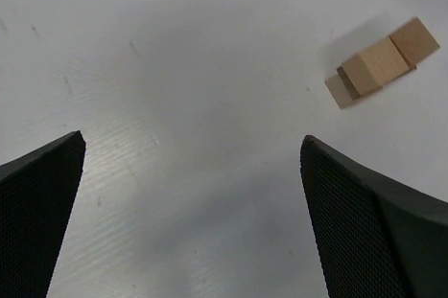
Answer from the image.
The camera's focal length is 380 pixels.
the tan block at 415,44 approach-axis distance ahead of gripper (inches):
5
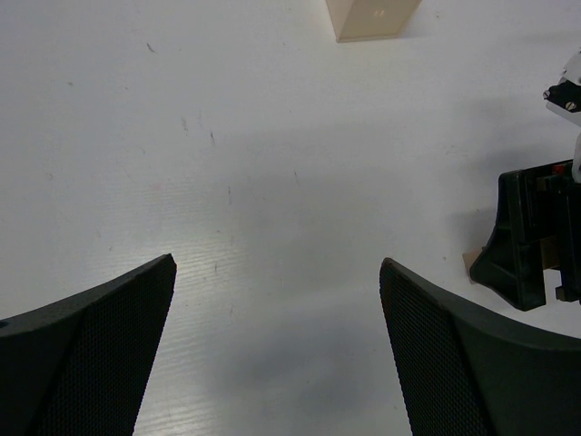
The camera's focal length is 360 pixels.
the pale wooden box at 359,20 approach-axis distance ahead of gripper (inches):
12
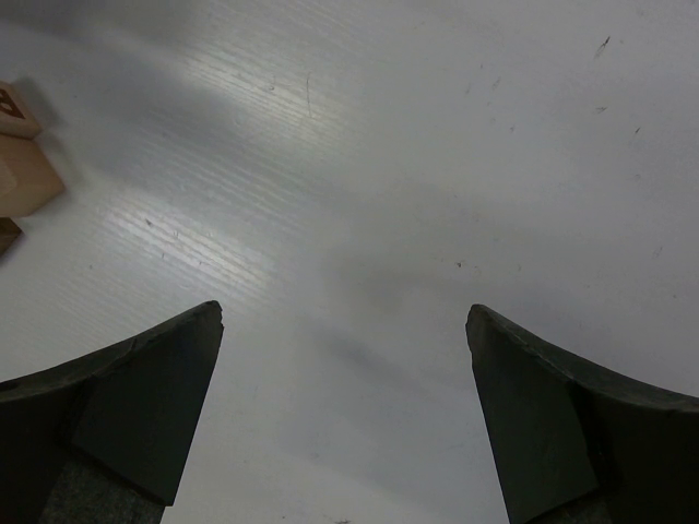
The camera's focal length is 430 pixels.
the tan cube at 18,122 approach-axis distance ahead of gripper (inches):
4
